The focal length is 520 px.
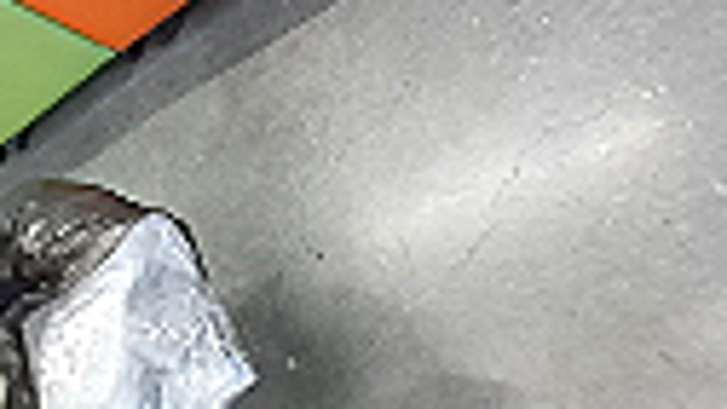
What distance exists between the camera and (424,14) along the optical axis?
0.819m

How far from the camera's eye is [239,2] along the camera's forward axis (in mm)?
1049

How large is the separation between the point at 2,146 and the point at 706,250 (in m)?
1.666

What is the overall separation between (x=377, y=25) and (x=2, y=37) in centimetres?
72.3

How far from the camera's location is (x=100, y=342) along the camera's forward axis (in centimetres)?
47.4

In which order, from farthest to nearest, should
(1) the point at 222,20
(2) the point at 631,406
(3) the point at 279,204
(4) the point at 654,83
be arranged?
1. (1) the point at 222,20
2. (3) the point at 279,204
3. (4) the point at 654,83
4. (2) the point at 631,406

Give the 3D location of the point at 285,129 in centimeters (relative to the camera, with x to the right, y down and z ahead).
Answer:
(-13.8, -13.3, 91.3)

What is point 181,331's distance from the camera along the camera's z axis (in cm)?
50.1

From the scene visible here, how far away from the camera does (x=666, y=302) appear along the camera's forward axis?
1.915ft

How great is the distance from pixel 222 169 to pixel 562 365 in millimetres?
660

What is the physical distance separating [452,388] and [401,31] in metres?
0.538

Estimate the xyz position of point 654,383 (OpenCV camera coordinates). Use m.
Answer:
(0.306, 0.189, 0.573)

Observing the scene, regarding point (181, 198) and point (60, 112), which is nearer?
point (181, 198)

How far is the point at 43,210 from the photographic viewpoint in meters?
0.595

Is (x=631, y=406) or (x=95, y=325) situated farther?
(x=631, y=406)

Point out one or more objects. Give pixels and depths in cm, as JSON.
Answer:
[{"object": "trash bag", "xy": [141, 342], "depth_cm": 47.8}]

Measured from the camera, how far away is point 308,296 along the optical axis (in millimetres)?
811

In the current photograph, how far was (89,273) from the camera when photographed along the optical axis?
50.4 centimetres
